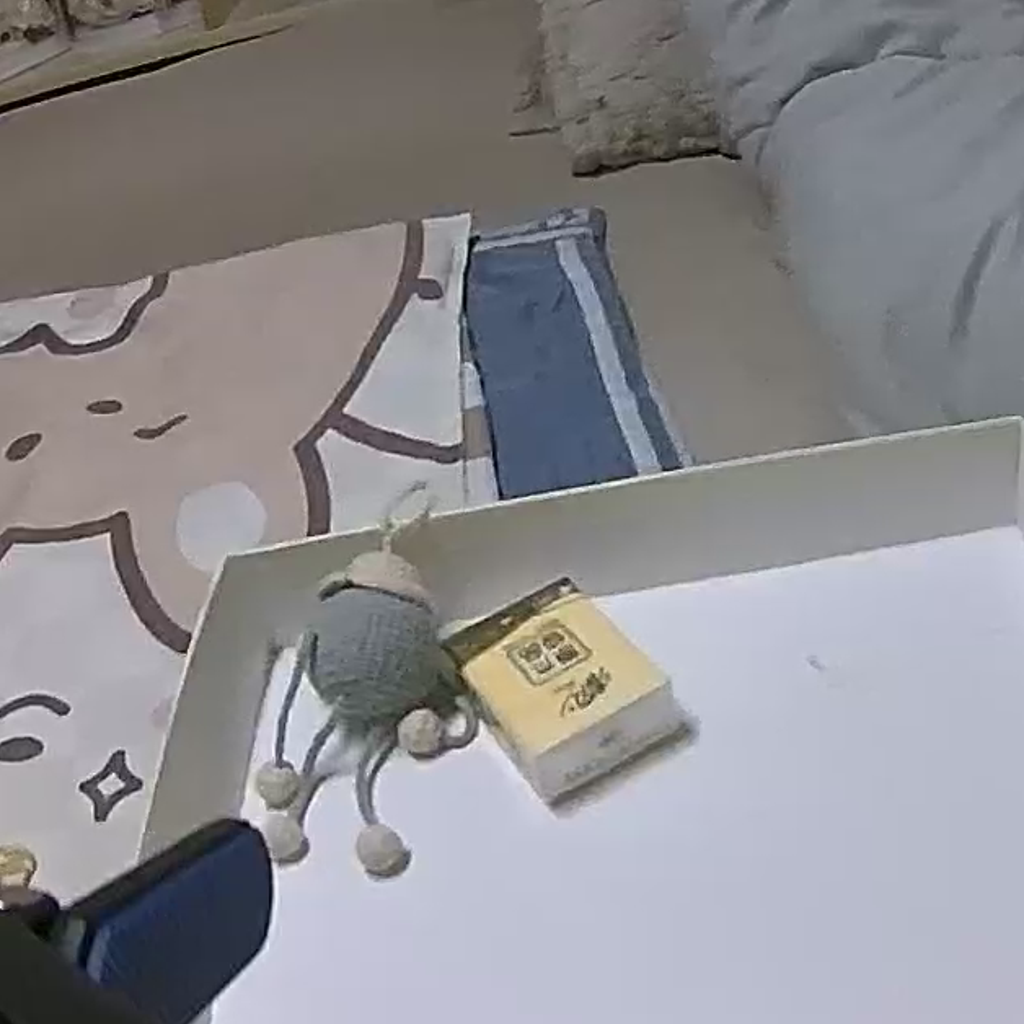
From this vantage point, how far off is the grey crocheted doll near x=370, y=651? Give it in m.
0.406 metres
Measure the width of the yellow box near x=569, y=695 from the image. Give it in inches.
2.2 inches
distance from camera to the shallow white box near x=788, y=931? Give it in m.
0.346 metres
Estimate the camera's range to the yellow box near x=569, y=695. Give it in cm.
39.4 centimetres
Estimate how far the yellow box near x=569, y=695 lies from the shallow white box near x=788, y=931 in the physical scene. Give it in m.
0.106 metres
